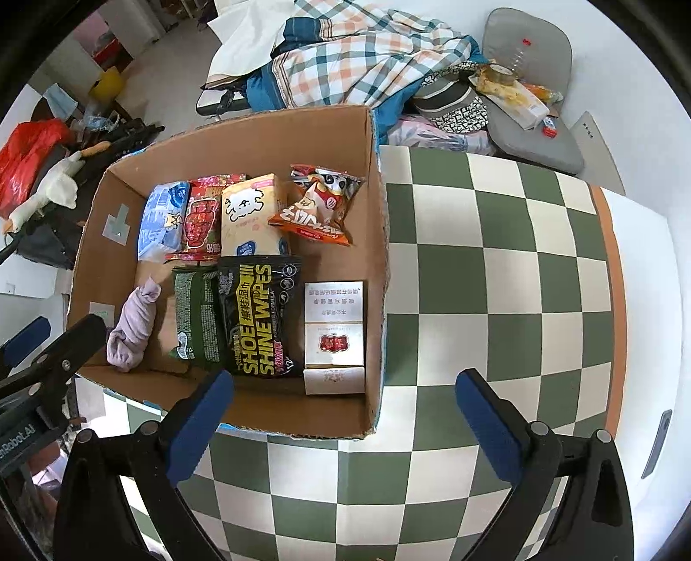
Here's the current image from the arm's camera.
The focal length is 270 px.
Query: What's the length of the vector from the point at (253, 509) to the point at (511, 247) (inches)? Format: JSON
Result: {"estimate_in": 17.5}
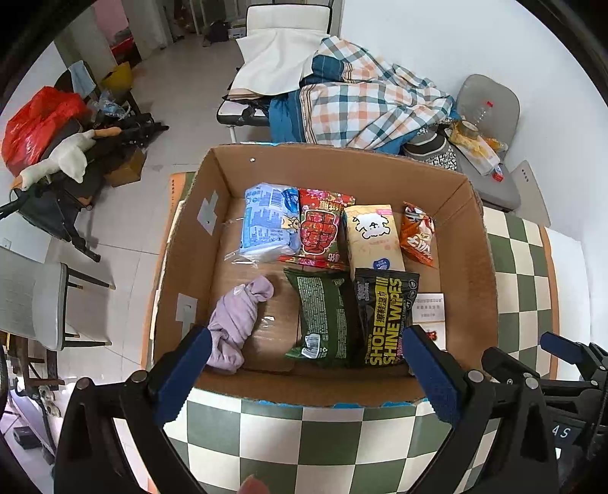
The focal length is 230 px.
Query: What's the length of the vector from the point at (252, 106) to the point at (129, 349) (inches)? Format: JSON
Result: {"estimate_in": 50.7}
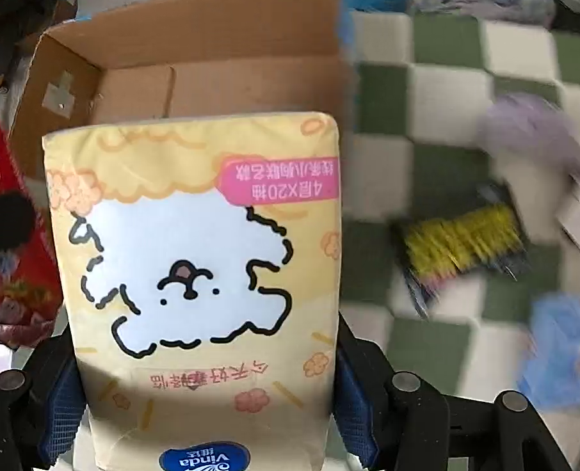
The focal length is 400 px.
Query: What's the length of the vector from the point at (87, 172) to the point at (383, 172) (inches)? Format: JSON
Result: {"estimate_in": 11.6}
